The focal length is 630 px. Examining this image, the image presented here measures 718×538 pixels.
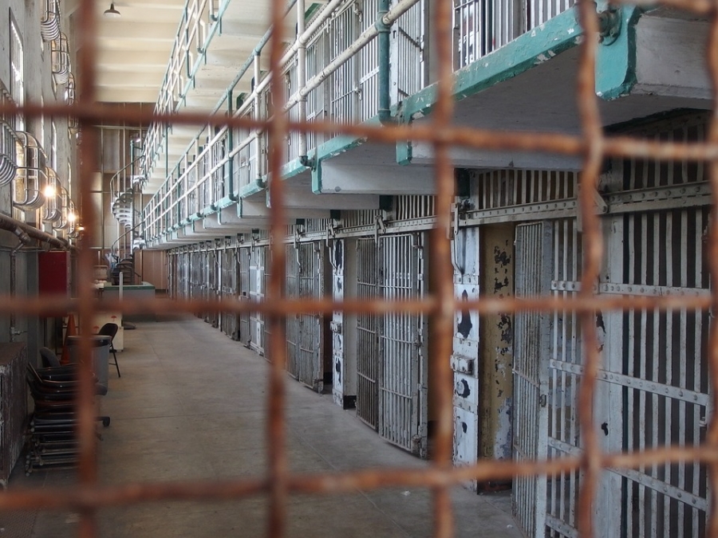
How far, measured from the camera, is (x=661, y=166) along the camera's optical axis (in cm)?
326

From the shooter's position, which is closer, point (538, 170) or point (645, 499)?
point (645, 499)

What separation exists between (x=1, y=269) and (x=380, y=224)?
13.5 feet

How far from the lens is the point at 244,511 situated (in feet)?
16.6

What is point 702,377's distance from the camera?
3051 mm

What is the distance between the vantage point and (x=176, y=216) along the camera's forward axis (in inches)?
615

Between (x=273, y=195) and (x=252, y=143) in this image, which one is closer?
(x=273, y=195)

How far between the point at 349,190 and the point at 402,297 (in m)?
1.65

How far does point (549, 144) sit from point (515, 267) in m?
3.83

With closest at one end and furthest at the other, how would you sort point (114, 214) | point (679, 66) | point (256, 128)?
1. point (256, 128)
2. point (679, 66)
3. point (114, 214)

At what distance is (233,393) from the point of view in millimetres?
9289

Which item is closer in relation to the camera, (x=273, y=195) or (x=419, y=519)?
(x=273, y=195)

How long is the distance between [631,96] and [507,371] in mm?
3390

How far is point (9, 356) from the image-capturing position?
5.52 meters

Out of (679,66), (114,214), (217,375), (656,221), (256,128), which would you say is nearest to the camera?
(256,128)

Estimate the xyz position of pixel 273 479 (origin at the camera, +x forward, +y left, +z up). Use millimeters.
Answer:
(956, 130, -318)

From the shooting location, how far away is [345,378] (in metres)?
8.32

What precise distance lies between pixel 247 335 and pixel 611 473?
11.3 m

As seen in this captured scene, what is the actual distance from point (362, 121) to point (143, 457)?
398 centimetres

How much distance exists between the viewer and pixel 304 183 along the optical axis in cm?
670

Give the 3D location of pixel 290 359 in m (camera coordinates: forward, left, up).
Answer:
(10.63, 1.15, -1.52)

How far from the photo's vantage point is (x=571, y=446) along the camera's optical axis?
3.98 m

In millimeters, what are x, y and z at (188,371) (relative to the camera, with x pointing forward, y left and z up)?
(11109, 2993, -1809)
